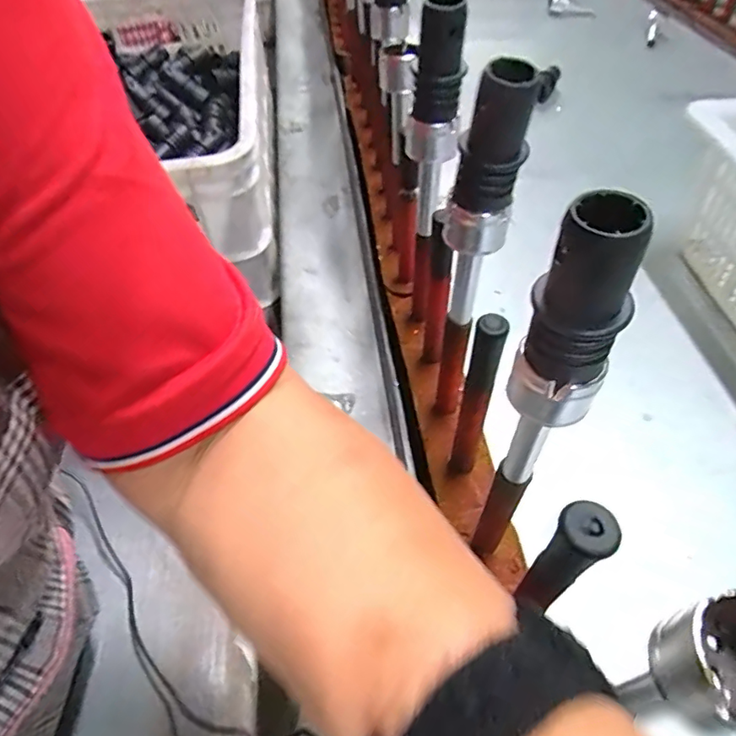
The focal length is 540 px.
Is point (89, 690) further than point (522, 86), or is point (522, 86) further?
point (89, 690)

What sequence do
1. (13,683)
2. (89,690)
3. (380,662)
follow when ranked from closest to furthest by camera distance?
(380,662)
(13,683)
(89,690)

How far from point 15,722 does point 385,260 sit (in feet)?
1.44

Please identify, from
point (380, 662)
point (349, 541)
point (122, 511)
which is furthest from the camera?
point (122, 511)

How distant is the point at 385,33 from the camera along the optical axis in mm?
484

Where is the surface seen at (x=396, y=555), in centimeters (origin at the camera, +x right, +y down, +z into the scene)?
(0.8, 5.5, 15.7)

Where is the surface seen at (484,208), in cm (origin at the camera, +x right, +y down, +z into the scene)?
(5.7, -7.8, 26.3)

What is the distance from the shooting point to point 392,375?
46.6 centimetres

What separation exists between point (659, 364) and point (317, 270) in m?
0.33

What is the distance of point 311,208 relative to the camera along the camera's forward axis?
631mm

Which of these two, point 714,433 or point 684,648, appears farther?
point 714,433

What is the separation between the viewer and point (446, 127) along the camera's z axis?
13.27 inches

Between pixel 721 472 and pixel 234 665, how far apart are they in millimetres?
437

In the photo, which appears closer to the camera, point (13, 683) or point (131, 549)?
point (13, 683)

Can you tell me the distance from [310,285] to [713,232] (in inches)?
15.74

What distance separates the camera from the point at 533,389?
0.20m

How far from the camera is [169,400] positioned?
19.1cm

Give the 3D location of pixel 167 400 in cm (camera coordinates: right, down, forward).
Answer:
(-7.1, 1.1, 19.0)

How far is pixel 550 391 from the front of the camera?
199mm

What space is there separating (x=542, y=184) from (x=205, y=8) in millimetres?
571

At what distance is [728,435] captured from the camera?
0.42m

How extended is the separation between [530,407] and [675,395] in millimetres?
297

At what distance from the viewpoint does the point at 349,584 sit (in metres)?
0.15
